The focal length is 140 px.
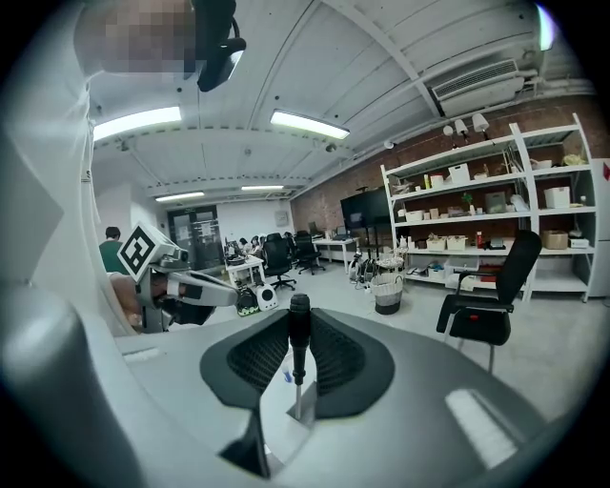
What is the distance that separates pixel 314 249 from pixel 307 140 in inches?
104.93

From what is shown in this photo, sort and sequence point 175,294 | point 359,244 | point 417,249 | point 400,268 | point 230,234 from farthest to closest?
point 230,234 > point 359,244 > point 400,268 > point 417,249 > point 175,294

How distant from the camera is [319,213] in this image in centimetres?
455.2

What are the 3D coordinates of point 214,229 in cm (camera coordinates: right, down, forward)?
(-308.9, -33.4, 457.5)

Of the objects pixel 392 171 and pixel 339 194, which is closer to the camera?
pixel 392 171

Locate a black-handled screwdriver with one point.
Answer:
(298, 335)

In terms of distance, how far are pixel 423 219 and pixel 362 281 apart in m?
1.498

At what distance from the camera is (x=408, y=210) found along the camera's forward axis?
7.441 ft

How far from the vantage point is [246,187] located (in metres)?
3.520

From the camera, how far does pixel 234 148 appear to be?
2.281 meters

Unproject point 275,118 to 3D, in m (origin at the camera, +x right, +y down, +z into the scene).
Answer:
(-0.309, -1.383, 1.351)

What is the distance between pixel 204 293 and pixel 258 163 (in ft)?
11.785

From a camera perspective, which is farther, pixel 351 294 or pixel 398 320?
pixel 351 294

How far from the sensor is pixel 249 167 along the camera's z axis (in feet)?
10.377

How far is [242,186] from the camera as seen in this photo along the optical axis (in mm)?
3480

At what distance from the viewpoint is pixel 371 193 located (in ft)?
8.289

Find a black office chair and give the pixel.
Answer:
(490,301)

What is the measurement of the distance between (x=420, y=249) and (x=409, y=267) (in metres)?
0.603

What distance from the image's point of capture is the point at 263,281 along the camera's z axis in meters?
2.234
